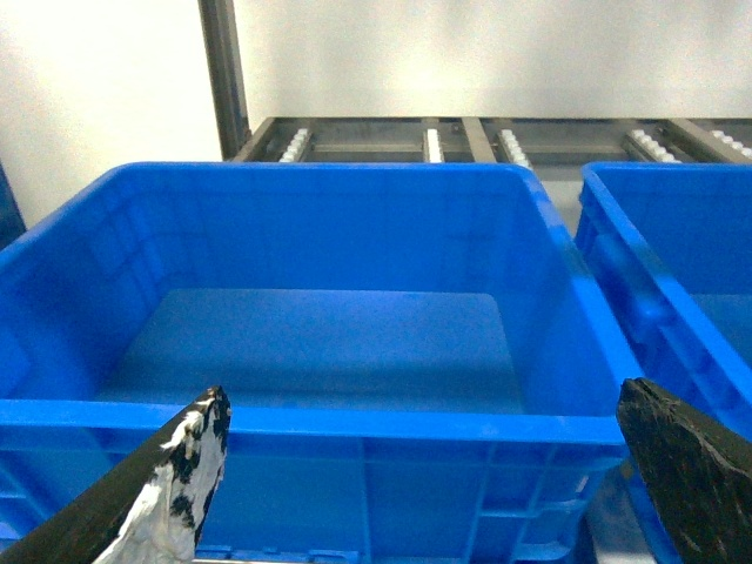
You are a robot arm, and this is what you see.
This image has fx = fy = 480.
Is 30 in more than the distance from the fingertips to the blue box located at column 403, row 326?
(A) No (B) Yes
B

